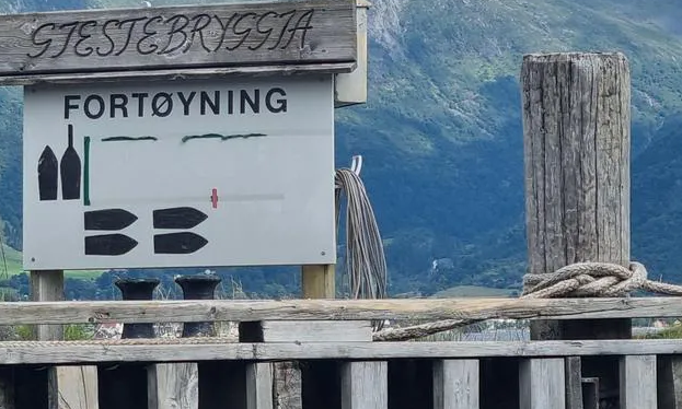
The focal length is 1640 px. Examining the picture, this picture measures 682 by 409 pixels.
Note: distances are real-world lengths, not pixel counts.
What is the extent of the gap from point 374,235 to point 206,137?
4.00 ft

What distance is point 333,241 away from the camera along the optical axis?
8.59m

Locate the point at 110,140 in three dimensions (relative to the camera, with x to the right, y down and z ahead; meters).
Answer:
(-1.22, -0.34, 8.64)

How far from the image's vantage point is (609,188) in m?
6.87

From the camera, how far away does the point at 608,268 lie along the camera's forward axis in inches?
262

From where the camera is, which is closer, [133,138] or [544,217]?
[544,217]

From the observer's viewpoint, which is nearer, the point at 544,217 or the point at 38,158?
the point at 544,217

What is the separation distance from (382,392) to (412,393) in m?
0.58

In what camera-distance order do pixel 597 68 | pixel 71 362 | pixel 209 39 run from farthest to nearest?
pixel 209 39
pixel 597 68
pixel 71 362

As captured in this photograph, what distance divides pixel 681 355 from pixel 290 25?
9.30 ft

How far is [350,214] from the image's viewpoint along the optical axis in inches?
361

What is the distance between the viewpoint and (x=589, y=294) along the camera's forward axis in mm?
6617

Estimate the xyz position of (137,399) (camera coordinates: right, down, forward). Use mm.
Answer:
(-775, 745, 6243)

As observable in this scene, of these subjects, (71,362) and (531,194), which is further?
(531,194)

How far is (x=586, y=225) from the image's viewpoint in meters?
6.83

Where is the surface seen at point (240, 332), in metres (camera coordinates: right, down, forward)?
(-0.37, 0.48, 6.10)

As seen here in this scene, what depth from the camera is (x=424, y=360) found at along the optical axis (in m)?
6.46

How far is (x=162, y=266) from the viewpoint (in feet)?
27.7

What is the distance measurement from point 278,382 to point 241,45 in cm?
290

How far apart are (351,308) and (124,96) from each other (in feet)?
9.65

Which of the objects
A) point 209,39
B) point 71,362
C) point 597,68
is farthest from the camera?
point 209,39

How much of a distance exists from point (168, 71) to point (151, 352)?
2926 millimetres

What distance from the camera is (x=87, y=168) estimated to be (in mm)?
8617
